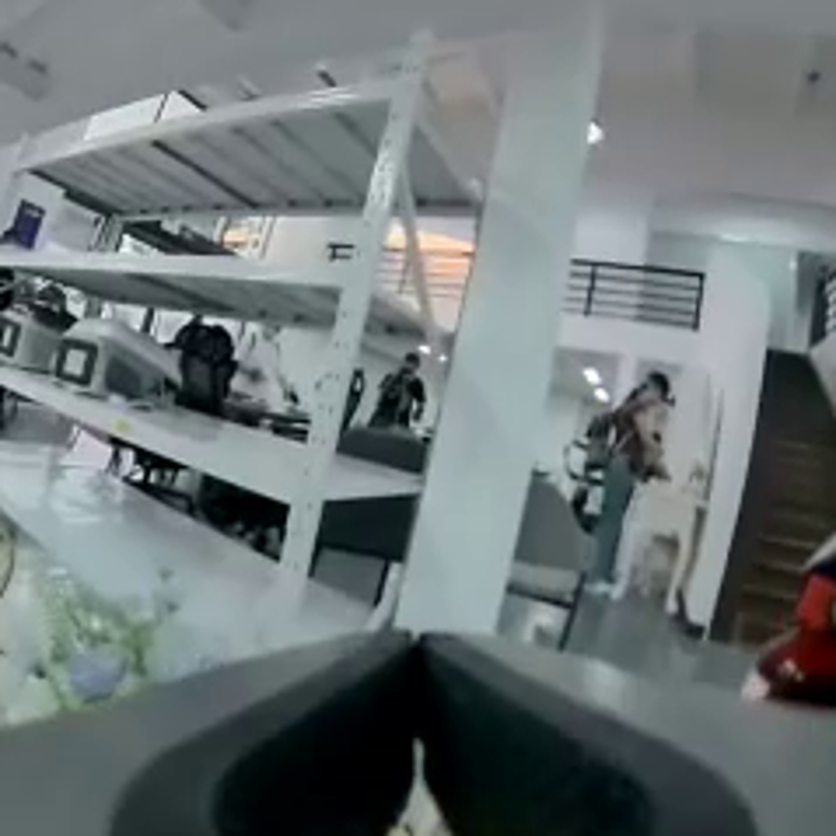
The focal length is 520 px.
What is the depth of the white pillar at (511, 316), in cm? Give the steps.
Actual size ≈ 24.1 cm
Edges: (468, 308), (557, 326)
Size in pixels = √((557 - 468)² + (326 - 308)²) = 91 px
Distance = focal length × actual size / size in pixels = 520 × 24.1 / 91 = 137.7 cm
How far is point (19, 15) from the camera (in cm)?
230.9
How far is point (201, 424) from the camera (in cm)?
152.6
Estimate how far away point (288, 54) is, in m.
2.062
